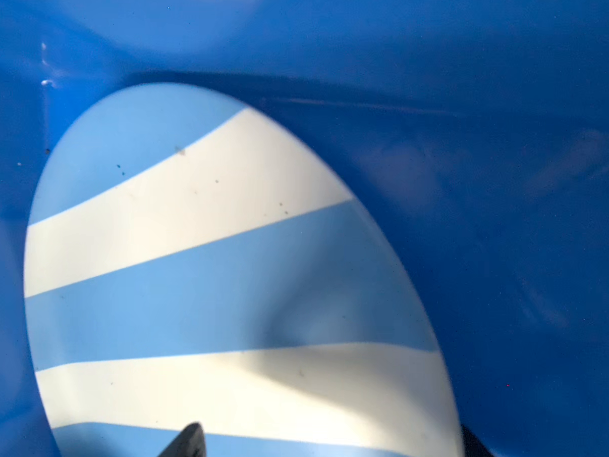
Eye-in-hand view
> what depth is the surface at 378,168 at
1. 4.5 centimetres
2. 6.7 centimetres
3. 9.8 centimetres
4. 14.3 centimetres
3
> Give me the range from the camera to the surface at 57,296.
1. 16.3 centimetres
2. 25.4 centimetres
1
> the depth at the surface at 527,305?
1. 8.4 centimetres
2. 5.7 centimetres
1
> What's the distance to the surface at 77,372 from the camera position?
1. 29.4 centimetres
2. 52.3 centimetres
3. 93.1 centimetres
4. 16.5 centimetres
4
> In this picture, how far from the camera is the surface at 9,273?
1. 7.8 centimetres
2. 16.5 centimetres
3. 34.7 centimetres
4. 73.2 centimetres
2
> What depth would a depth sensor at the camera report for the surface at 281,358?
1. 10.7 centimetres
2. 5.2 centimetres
1
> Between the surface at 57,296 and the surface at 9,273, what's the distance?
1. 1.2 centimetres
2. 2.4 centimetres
2
